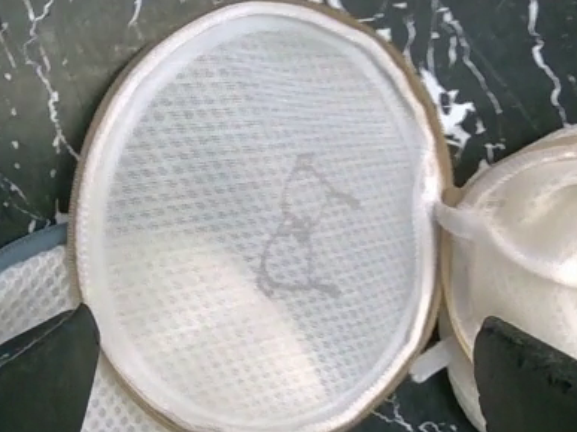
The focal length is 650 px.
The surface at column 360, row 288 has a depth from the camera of 0.257 m.
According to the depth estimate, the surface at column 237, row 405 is 0.223 m from the camera.
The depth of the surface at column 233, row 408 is 0.222 m.
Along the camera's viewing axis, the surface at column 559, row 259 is 0.233 m out.
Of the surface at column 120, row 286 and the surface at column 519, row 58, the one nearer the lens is the surface at column 120, row 286.
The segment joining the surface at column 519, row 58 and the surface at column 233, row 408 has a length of 0.203 m.
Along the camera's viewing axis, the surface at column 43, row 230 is 0.199 m out.
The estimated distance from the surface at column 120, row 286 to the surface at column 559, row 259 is 0.155 m.
